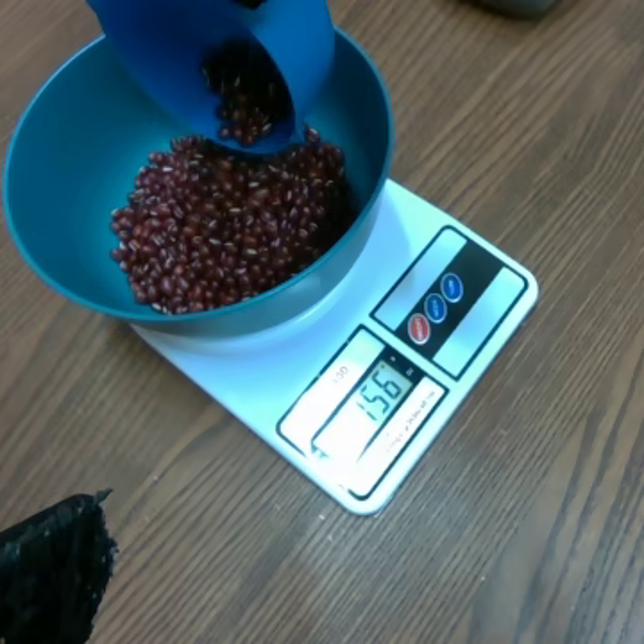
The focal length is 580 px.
Query: How should I move — left/right, up/down — so the gripper aims at the scoop at (222, 52)? Answer in a sentence.
Result: To face the scoop at (222, 52) head-on, the hand should translate 7 cm to the left and 7 cm up.
Query: What depth does the camera see the scoop at (222, 52) at? Answer in a sentence.
Result: The camera is separated from the scoop at (222, 52) by 24 cm.
Query: How far is the fingertip position from the scale at (435, 340)? Reply in plain English.
Result: Straight-line range from the fingertips to the scale at (435, 340): 20 cm.
